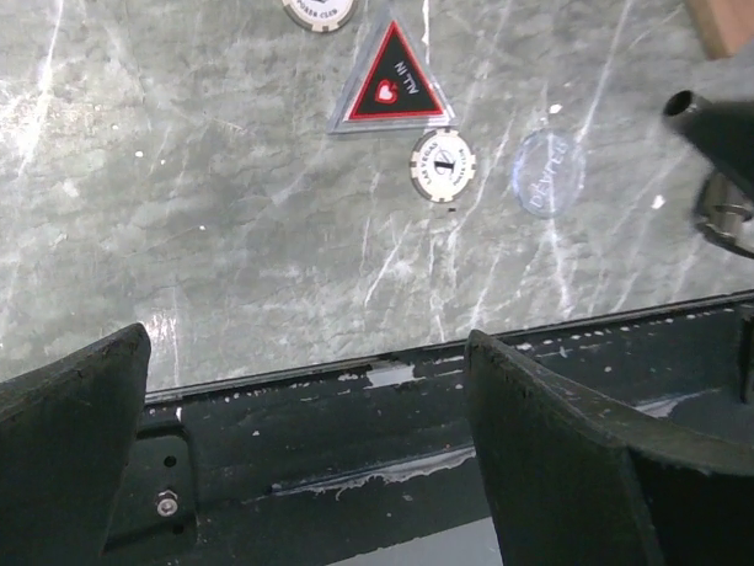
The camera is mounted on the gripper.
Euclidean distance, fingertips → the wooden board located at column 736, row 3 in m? 0.358 meters
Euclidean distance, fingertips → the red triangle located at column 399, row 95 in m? 0.166 meters
